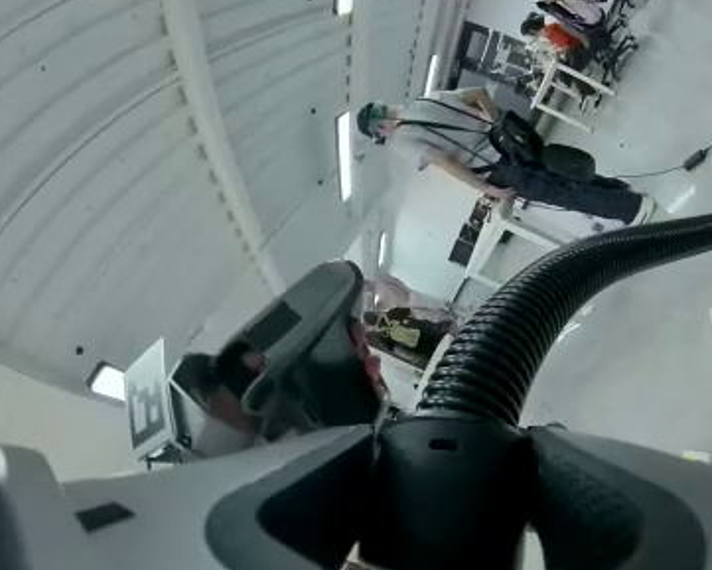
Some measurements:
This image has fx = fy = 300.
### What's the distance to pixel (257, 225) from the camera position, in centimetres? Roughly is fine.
Around 312 centimetres

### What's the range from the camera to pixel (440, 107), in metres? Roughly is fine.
Around 1.36 metres

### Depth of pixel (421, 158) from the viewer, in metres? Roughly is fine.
Around 1.40 metres

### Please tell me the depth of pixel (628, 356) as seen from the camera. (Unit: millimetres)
Around 920 millimetres

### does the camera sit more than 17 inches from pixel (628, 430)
Yes

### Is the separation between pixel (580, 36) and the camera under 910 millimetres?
No

